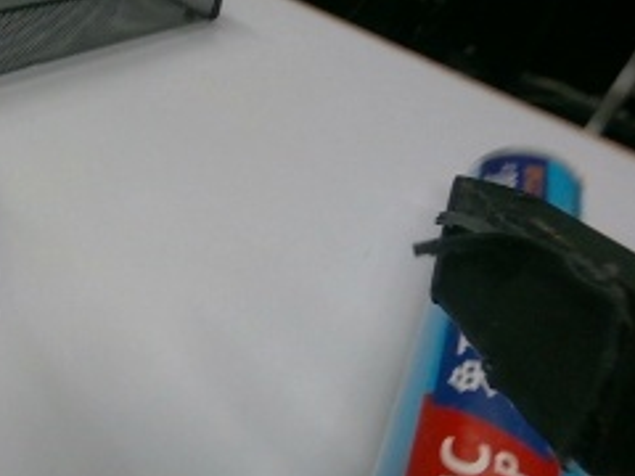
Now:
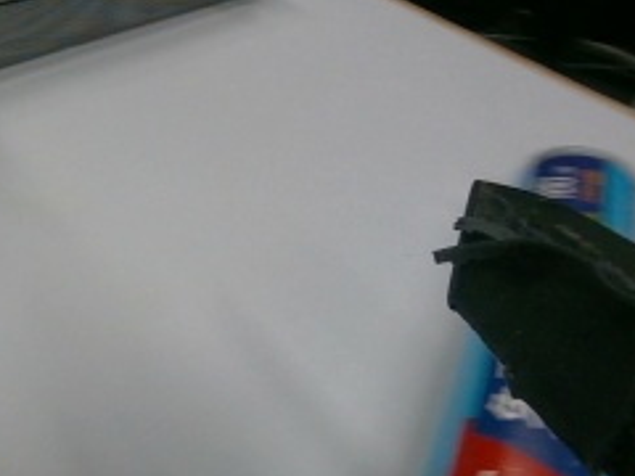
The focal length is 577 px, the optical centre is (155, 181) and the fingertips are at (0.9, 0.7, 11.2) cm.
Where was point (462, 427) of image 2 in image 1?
[422, 402]
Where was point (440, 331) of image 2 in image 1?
[399, 327]
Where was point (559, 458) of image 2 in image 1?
[514, 424]
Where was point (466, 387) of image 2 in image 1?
[426, 368]
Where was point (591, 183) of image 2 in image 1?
[532, 181]
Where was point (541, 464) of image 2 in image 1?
[496, 427]
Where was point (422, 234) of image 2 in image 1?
[379, 236]
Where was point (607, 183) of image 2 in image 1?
[548, 181]
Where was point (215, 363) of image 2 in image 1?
[181, 361]
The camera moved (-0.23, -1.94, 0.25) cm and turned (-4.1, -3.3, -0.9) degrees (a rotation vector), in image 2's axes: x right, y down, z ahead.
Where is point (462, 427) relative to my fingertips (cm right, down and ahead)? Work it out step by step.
Same point in image 1: (422, 402)
Lens distortion: small
Without the rotation = (422, 402) rotated by (4.1, 3.3, 0.9) degrees = (453, 366)
Parallax in y = 366 - 427 = -61 px
Pixels from centre = 366 - 181 = 185 px
Depth = (focal length * move down - pixels from centre * move ahead) / parallax = (577 * (-1.94) - 185 * 0.25) / (-61) = (-1119.38 - 46.25) / (-61) = -1165.63 / (-61) = 19.1 cm
Right of the camera = (x - centre x) * depth / focal length = (462 - 155) * 19.1 / 577 = 10.2 cm
Down from the camera = (y - centre y) * depth / focal length = (427 - 181) * 19.1 / 577 = 8.1 cm
From the fingertips = (right, down, depth) - fingertips = (10.2, 8.1, 19.1) - (0.9, 0.7, 11.2) = (9.3, 7.4, 7.9) cm
Would the fingertips close on that exact spot? no
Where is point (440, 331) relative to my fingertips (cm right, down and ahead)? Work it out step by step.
Same point in image 1: (399, 327)
Lens distortion: small
Without the rotation = (399, 327) rotated by (4.1, 3.3, 0.9) degrees = (433, 291)
Parallax in y = 291 - 331 = -40 px
Pixels from centre = 291 - 181 = 110 px
Depth = (focal length * move down - pixels from centre * move ahead) / parallax = (577 * (-1.94) - 110 * 0.25) / (-40) = (-1119.38 - 27.5) / (-40) = -1146.88 / (-40) = 28.7 cm
Right of the camera ~ 14.3 cm
Down from the camera ~ 7.6 cm
From the fingertips = (right, down, depth) - fingertips = (14.3, 7.6, 28.7) - (0.9, 0.7, 11.2) = (13.4, 6.9, 17.5) cm
Would the fingertips close on that exact spot? no
